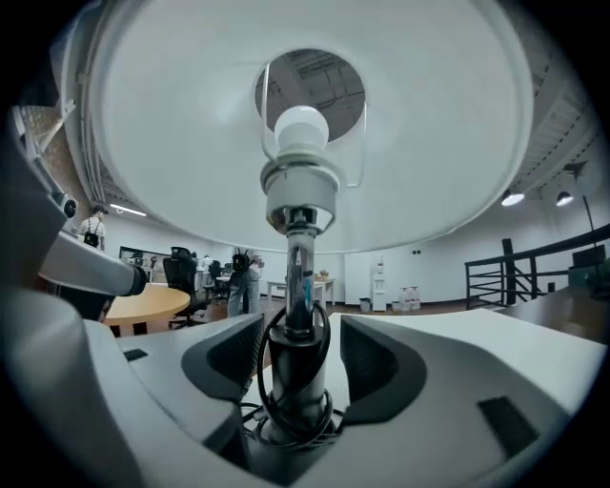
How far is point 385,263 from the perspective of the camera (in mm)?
2955

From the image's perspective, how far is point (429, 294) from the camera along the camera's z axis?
2422mm

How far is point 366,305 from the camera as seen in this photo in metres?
2.634

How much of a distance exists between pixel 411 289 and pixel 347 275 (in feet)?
4.643

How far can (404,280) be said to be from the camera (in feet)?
8.901

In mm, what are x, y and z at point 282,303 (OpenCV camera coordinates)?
(-588, 1570, 3590)

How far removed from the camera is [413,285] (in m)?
2.615

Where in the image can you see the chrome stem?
(303,276)

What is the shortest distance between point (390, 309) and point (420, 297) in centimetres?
75.1

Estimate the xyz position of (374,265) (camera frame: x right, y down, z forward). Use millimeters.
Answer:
(1539, 482, 3004)

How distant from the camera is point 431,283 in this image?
244.8 cm

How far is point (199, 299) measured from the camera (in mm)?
1393

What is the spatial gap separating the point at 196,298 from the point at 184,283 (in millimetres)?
223

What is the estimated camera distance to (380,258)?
115.81 inches
